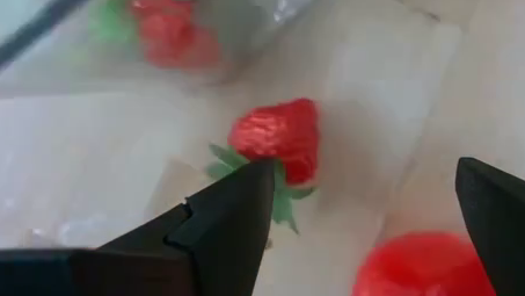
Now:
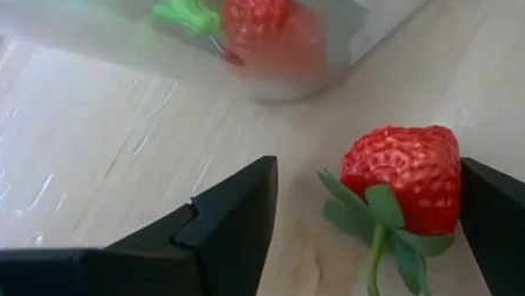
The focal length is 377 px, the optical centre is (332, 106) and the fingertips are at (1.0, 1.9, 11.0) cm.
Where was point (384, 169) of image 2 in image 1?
[249, 141]
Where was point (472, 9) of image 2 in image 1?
[351, 6]
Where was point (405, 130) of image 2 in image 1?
[269, 109]
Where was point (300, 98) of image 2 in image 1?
[216, 83]
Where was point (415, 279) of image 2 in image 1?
[280, 213]
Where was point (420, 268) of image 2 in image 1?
[285, 206]
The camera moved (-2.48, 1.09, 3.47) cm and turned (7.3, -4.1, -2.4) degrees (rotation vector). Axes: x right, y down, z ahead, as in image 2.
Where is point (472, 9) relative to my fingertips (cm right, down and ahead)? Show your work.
In image 1: (351, 6)
Lens distortion: small
Corrected for the turn = (351, 6) rotated by (-7.3, 4.1, 2.4) degrees = (381, 57)
Parallax in x = 381 − 472 = -91 px
Pixels from centre = 381 − 332 = 49 px
Depth = (focal length × move right − pixels from centre × move ahead) ÷ parallax = (377 × (-2.48) − 49 × 3.47) ÷ (-91) = (-934.96 − 170.03) ÷ (-91) = -1104.99 ÷ (-91) = 12.1 cm
Right of the camera = (x − centre x) × depth ÷ focal length = (472 − 332) × 12.1 ÷ 377 = 4.5 cm
Down from the camera = (y − centre y) × depth ÷ focal length = (9 − 106) × 12.1 ÷ 377 = -3.1 cm
From the fingertips = (right, down, depth) − fingertips = (4.5, -3.1, 12.1) − (1.0, 1.9, 11.0) = (3.5, -5.0, 1.1) cm
Would closing now pinch that exact spot? no
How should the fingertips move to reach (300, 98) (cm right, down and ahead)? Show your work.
In image 1: (216, 83)
Lens distortion: small
Corrected for the turn = (216, 83) rotated by (-7.3, 4.1, 2.4) degrees = (245, 127)
Parallax in x = 245 − 300 = -55 px
Pixels from centre = 245 − 332 = -87 px
Depth = (focal length × move right − pixels from centre × move ahead) ÷ parallax = (377 × (-2.48) − (-87) × 3.47) ÷ (-55) = (-934.96 − (-301.89)) ÷ (-55) = -633.07 ÷ (-55) = 11.5 cm
Right of the camera = (x − centre x) × depth ÷ focal length = (300 − 332) × 11.5 ÷ 377 = -1.0 cm
Down from the camera = (y − centre y) × depth ÷ focal length = (98 − 106) × 11.5 ÷ 377 = -0.2 cm
From the fingertips = (right, down, depth) − fingertips = (-1.0, -0.2, 11.5) − (1.0, 1.9, 11.0) = (-2.0, -2.1, 0.5) cm
Would closing now pinch that exact spot? no
